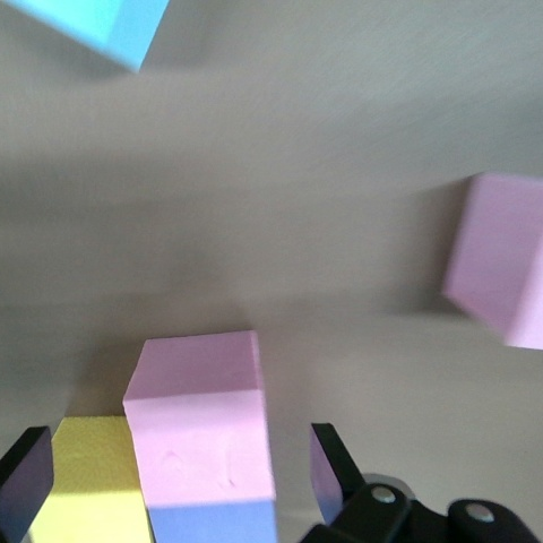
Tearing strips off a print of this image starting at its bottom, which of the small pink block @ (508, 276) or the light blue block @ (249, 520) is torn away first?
the light blue block
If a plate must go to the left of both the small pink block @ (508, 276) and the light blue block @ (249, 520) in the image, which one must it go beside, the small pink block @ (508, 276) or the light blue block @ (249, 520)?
the light blue block
